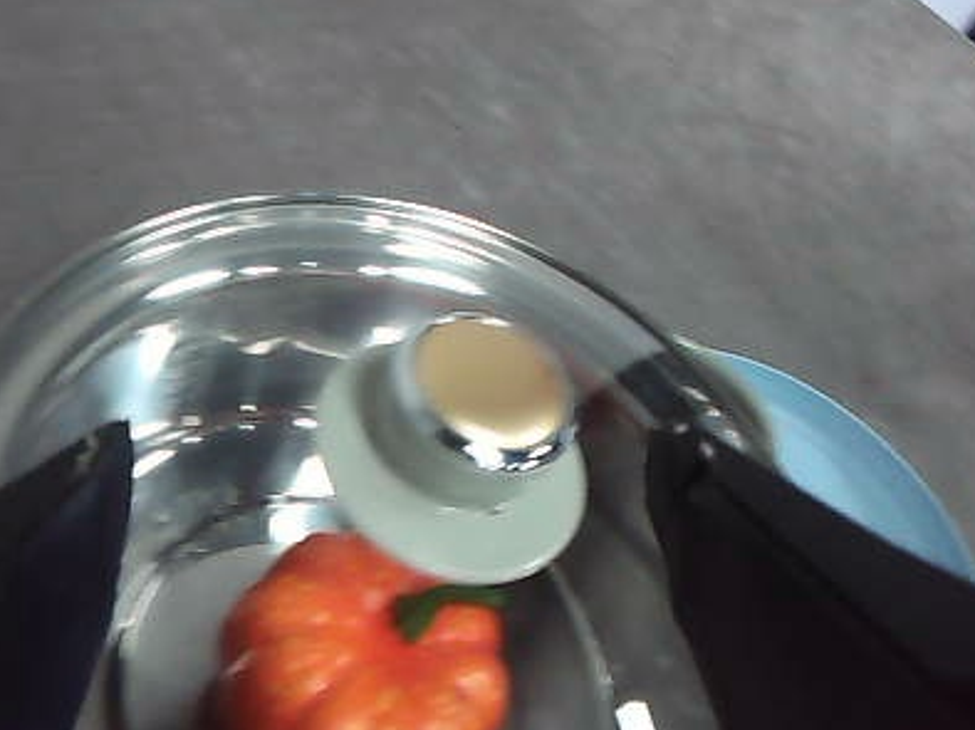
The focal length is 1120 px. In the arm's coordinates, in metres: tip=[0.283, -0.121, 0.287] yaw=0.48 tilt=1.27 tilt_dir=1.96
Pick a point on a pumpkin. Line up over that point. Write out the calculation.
Pumpkin: pixel (365, 681)
Going straight down, the gripper lands: below the picture
Offset right in the picture ≈ 0.037 m
Offset up in the picture ≈ 0.062 m
Picture right, in the arm's axes = (cos(yaw), sin(yaw)) = (cos(0.48), sin(0.48)) = (0.887, 0.462)
Picture up, in the arm's axes = (-sin(yaw), cos(yaw)) = (-0.462, 0.887)
Move = offset right × picture right + offset up × picture up = 0.037 × (0.887, 0.462) + 0.062 × (-0.462, 0.887) = (0.004, 0.072) m
Goal = tip + move = (0.283, -0.121) + (0.004, 0.072) = (0.287, -0.049) m
Distance to move = √(0.004² + 0.072²) = 0.072 m
Already lined up (within 0.02 m)? 0.072 ≥ 0.02, so no
